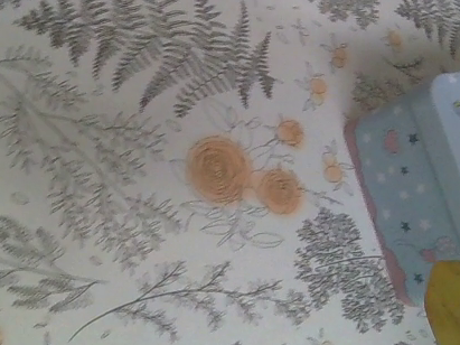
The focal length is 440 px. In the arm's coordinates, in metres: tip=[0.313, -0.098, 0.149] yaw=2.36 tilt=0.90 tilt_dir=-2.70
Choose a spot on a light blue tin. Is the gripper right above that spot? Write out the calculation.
Light blue tin: pixel (454, 158)
Going straight down, the gripper lands at: (97, 295)
Gap right in the image ≈ 0.161 m
Gap up in the image ≈ 0.063 m
Image right, in the arm's axes = (cos(yaw), sin(yaw)) = (cos(2.36), sin(2.36)) = (-0.710, 0.704)
Image up, in the arm's axes = (-sin(yaw), cos(yaw)) = (-0.704, -0.710)
Move = gap right × image right + gap up × image up = 0.161 × (-0.710, 0.704) + 0.063 × (-0.704, -0.710) = (-0.159, 0.069) m
Target = tip + move = (0.313, -0.098) + (-0.159, 0.069) = (0.154, -0.029) m
Distance to move = √((-0.159)² + 0.069²) = 0.173 m
Lined up (within 0.02 m)? 0.173 ≥ 0.02, so no
